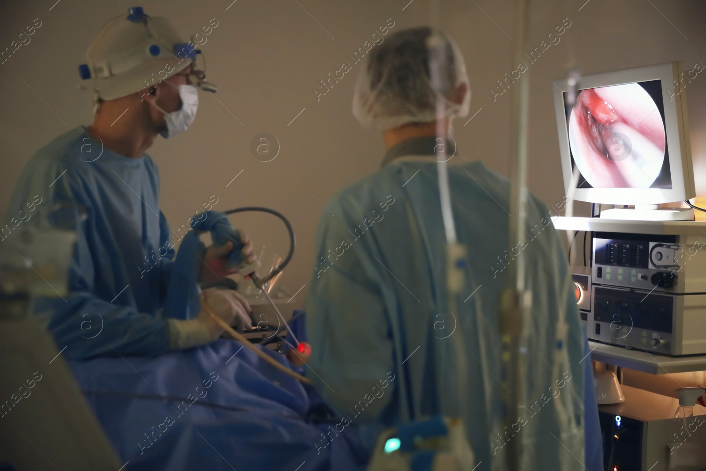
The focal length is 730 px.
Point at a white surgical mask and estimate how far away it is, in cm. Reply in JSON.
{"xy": [183, 114], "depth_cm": 141.8}
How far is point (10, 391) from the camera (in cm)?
140.7
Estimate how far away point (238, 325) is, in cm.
143.0
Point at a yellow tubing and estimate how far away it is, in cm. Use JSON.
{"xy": [250, 344], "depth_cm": 143.4}
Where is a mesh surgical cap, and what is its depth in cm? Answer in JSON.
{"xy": [409, 80], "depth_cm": 140.8}
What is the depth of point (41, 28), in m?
1.399
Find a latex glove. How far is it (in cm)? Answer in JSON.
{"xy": [207, 323], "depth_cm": 142.6}
